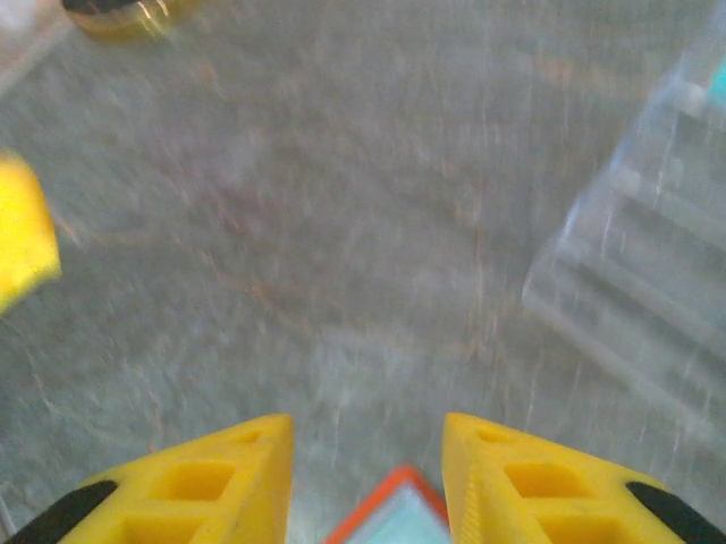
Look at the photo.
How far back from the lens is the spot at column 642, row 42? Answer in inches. Estimated at 9.4 inches.
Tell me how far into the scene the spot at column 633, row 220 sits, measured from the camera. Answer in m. Close to 0.208 meters.
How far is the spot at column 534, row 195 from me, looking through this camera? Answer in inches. Maybe 8.9 inches.
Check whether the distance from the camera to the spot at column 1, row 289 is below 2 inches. Nope.
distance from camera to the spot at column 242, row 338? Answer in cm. That's 24.4 centimeters.
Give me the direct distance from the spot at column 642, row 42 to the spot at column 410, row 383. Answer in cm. Estimated: 22.2 centimeters.
